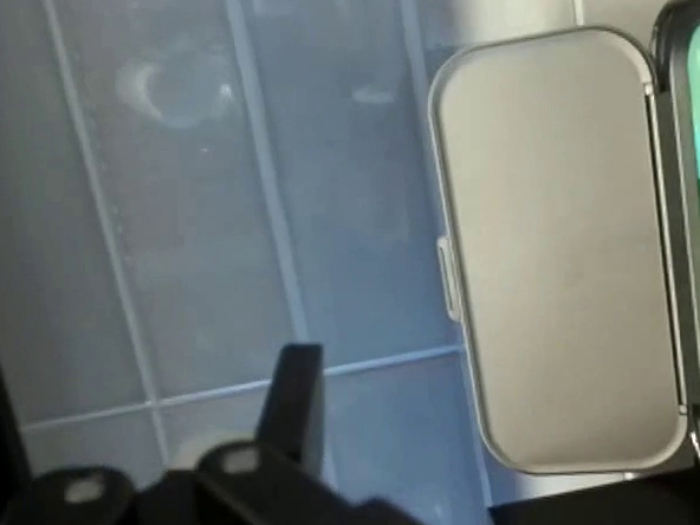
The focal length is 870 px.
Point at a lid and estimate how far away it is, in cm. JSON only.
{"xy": [551, 248], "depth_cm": 45.2}
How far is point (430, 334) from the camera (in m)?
0.578
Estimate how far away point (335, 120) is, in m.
0.538
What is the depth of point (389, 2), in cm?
52.5
